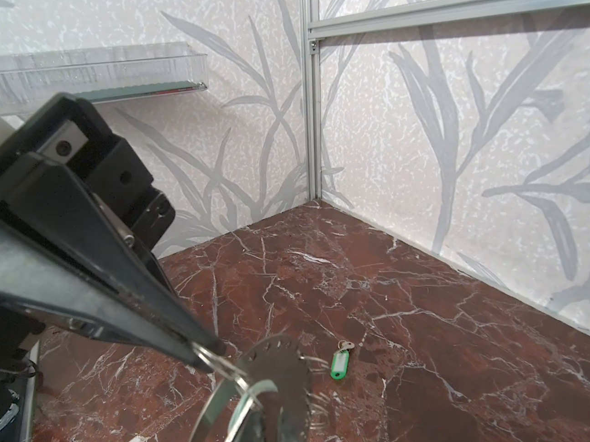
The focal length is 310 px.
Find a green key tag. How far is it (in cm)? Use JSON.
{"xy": [340, 366], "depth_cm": 42.9}
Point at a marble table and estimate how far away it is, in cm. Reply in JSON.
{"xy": [503, 400], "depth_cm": 37.1}
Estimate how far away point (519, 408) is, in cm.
36.2
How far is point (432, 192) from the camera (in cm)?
61.5
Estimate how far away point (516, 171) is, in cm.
48.0
